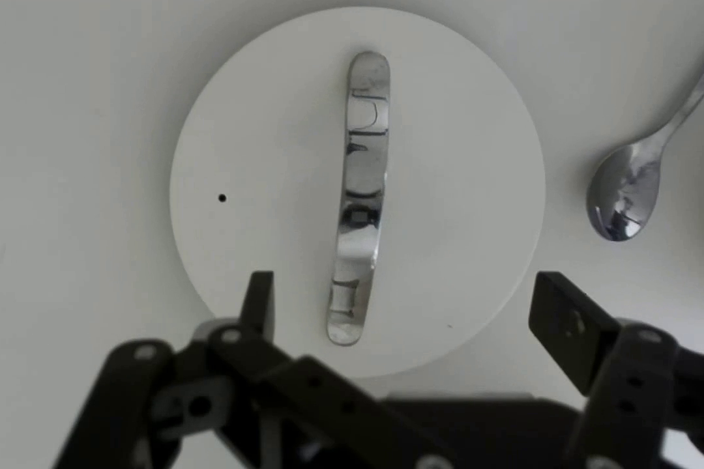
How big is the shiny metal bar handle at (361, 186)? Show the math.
Physical size ≈ 15.8 cm
Opposite edges: (347, 344), (373, 52)
Size in pixels = sqrt((373 - 347)^2 + (344 - 52)^2) = 293 px
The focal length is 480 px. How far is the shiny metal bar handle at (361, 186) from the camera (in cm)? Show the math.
Depth = focal length * physical size / size in pixels = 480 * 15.8 / 293 = 25.9 cm
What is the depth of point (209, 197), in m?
0.261
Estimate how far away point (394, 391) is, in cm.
30.0
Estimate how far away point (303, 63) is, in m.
0.248
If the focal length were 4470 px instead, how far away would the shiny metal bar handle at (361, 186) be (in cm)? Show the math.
Depth = focal length * physical size / size in pixels = 4470 * 15.8 / 293 = 241.0 cm
